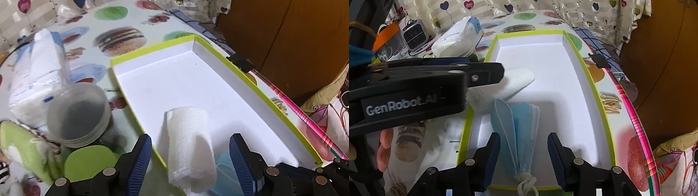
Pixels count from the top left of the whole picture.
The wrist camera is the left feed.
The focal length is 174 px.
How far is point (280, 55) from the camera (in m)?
0.856
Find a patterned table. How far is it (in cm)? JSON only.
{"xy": [122, 19], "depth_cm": 36.2}
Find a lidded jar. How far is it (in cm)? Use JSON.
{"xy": [78, 113], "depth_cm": 13.7}
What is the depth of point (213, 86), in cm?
25.7
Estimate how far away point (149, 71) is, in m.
0.259
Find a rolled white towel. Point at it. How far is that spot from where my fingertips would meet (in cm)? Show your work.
Where the fingertips would meet: at (189, 137), depth ≈ 13.1 cm
Rolled white towel: at (190, 149), depth ≈ 14.5 cm
Ahead = object depth − fingertip depth = 14.5 − 13.1 = 1.4 cm
Right of the fingertips ≈ 0.1 cm
Down from the fingertips ≈ 1.4 cm
Straight-line distance = √(ahead² + right² + down²) = √(1.4² + 0.1² + 1.4²) = 2.0 cm
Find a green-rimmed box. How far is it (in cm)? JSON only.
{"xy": [242, 101], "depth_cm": 24.5}
